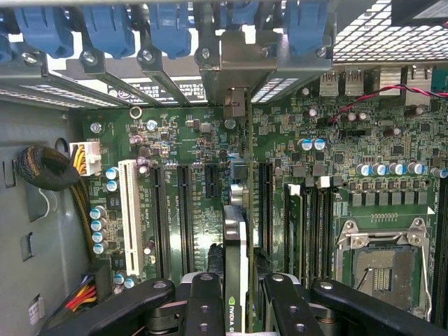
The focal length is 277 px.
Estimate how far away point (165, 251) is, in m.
0.22
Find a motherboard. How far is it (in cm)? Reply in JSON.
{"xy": [190, 147], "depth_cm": 20.8}
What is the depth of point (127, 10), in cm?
8.4
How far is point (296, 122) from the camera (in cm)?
20.8
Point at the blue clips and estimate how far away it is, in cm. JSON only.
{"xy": [169, 29], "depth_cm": 8.2}
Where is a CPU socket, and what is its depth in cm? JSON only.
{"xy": [381, 268], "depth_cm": 22.2}
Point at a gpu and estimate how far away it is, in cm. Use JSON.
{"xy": [236, 245], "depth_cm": 13.5}
